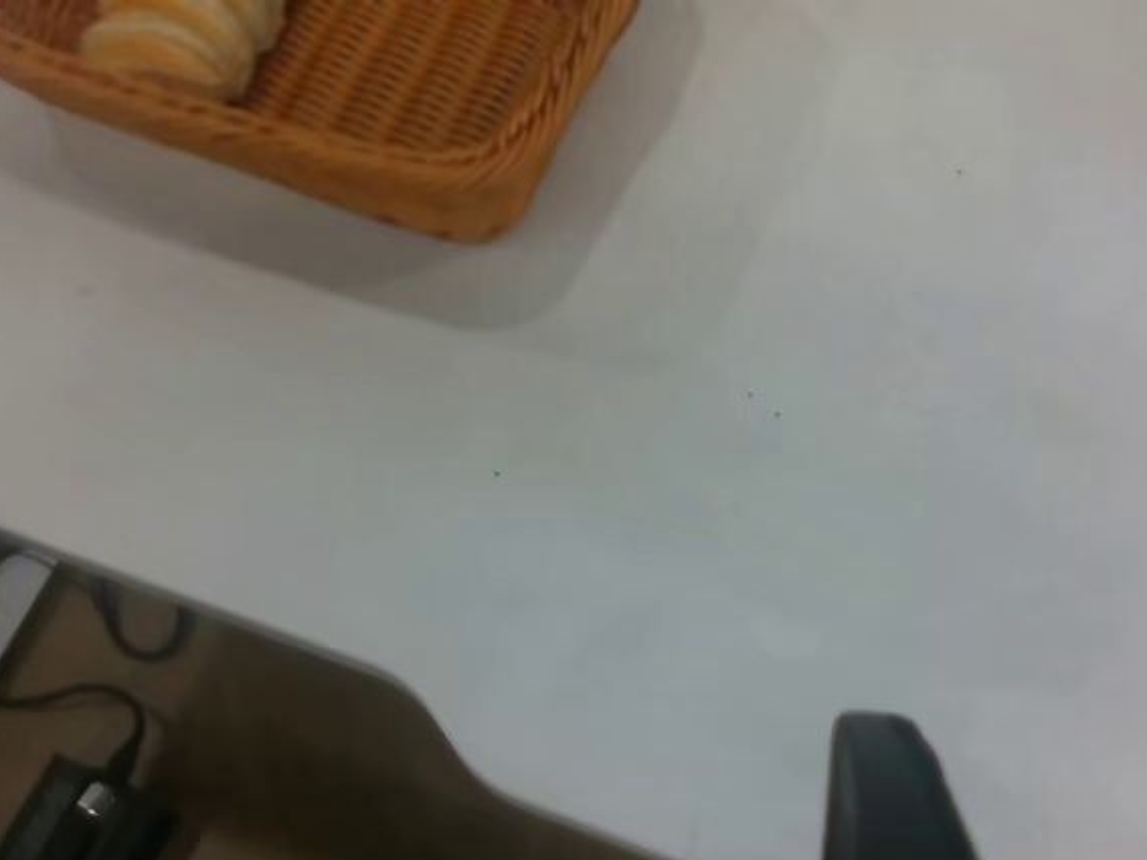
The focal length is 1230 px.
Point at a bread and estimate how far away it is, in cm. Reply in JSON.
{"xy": [177, 37], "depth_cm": 47.1}
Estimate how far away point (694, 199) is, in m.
0.508
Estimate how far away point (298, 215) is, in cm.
50.9
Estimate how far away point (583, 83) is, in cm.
42.7
